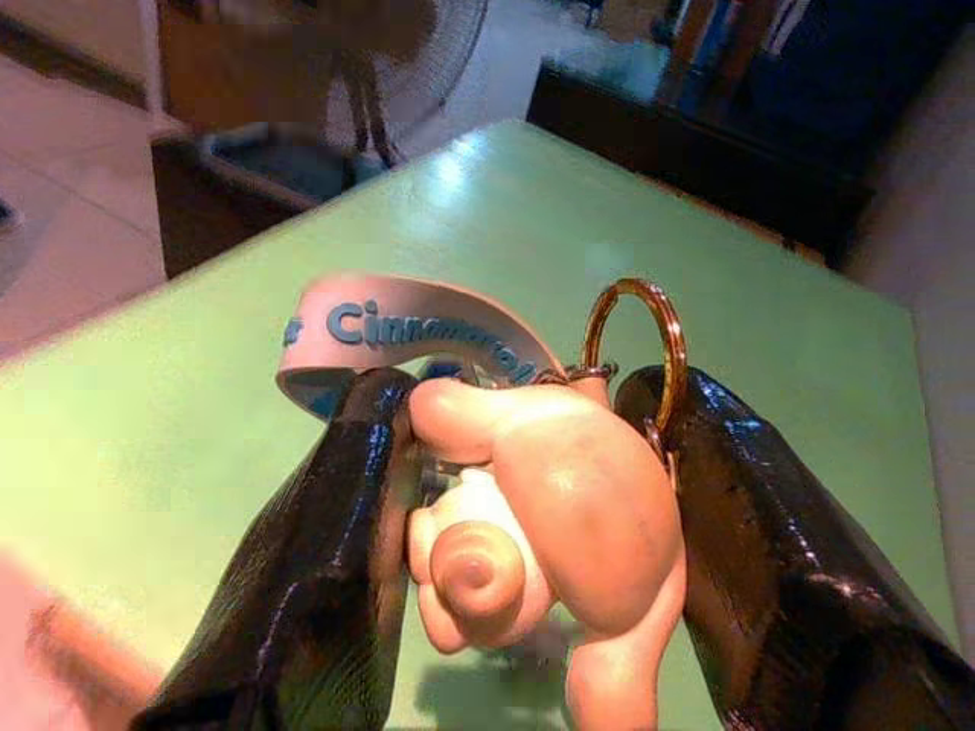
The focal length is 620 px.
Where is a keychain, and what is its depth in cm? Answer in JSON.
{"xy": [559, 513], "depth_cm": 7.0}
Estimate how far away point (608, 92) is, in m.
0.880
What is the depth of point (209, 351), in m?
0.327
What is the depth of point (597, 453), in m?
0.073
